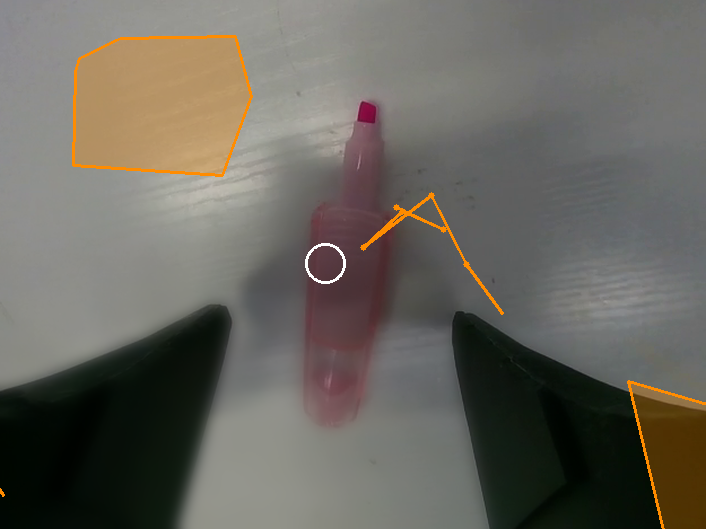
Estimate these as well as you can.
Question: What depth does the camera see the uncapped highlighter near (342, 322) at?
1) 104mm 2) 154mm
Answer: 2) 154mm

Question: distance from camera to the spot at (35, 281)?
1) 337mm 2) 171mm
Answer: 2) 171mm

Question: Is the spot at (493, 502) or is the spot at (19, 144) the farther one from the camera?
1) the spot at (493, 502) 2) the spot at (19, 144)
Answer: 2) the spot at (19, 144)

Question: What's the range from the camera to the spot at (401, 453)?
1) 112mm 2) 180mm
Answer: 2) 180mm

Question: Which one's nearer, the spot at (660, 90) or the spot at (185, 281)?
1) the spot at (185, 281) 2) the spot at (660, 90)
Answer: 2) the spot at (660, 90)

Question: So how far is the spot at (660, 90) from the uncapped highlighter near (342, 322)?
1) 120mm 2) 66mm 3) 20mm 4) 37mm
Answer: 1) 120mm

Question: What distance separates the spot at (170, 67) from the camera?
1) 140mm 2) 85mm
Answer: 1) 140mm

